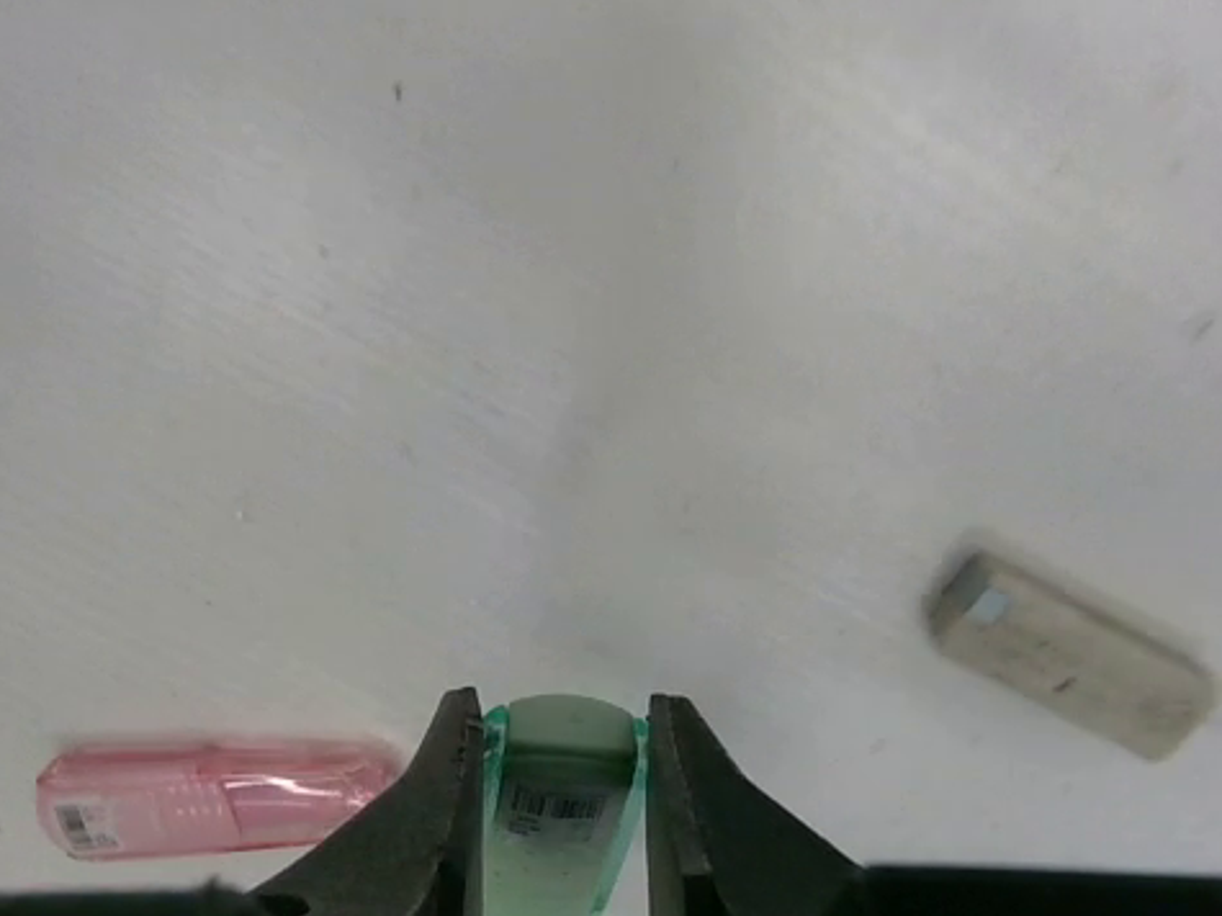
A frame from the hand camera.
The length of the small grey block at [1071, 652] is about 5.9 centimeters.
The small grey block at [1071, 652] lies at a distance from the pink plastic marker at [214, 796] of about 18.4 centimeters.
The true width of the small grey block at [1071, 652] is 2.3 centimeters.
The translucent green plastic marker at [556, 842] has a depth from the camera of 15.1 centimeters.
